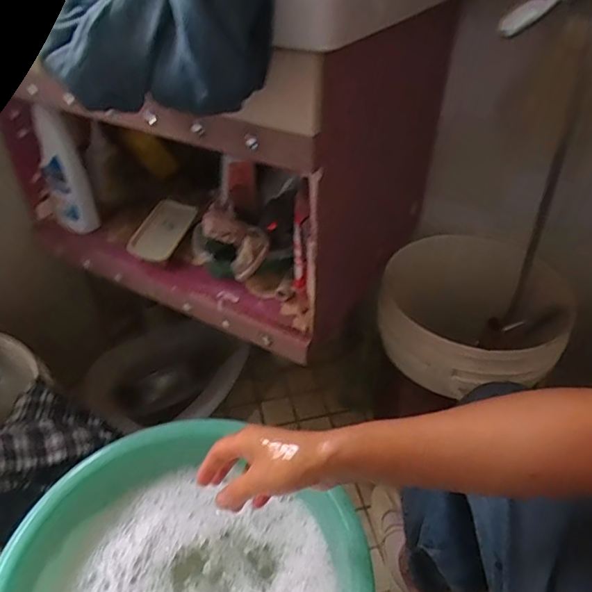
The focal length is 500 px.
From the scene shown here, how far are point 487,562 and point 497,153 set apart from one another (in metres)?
0.649

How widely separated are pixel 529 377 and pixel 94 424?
24.38 inches

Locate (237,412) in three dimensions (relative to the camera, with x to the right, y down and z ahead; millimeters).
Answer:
(-135, 267, 1140)

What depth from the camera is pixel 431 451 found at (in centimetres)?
37.3

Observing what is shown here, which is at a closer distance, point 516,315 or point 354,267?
point 516,315

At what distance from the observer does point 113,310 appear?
1281 millimetres

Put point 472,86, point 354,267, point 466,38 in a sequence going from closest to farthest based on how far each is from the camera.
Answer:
1. point 466,38
2. point 472,86
3. point 354,267

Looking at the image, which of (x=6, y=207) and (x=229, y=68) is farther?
(x=6, y=207)

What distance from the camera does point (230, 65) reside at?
0.380m

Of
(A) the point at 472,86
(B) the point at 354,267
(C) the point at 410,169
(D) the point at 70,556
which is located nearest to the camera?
(D) the point at 70,556

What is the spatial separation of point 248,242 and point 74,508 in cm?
38.4

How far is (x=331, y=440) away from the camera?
0.392m

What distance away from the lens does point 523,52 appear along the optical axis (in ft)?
2.224

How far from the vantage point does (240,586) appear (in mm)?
526

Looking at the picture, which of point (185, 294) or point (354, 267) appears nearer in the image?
point (185, 294)

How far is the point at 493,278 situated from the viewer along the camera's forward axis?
86.6 centimetres

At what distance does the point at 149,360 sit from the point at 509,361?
750mm

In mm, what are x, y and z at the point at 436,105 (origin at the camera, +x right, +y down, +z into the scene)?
(229, -310, 810)

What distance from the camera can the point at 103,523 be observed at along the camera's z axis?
22.46 inches

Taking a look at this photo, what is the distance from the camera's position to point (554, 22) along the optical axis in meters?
0.612

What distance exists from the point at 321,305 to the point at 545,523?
2.296 feet

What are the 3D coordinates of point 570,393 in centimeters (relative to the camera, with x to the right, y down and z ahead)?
(19.3, 6.9, 35.0)

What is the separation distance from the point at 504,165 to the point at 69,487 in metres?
0.821
